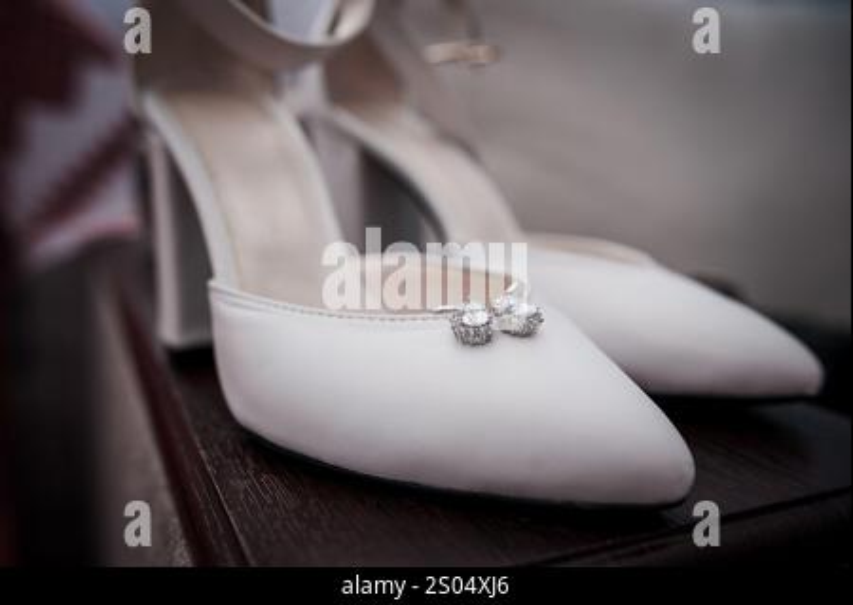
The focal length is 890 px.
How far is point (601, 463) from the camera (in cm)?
18.2
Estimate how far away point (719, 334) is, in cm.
23.7
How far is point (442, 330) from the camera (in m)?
0.201
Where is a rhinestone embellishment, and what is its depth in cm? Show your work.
Position in the image: (495, 317)
Endpoints: (452, 325), (541, 311)
Apparent size = sqrt((541 - 452)^2 + (325 - 311)^2) = 90 px
Physical size ≈ 2.0 cm
Distance from the camera = focal length * physical size / apparent size = 890 * 2.0 / 90 = 19.8 cm
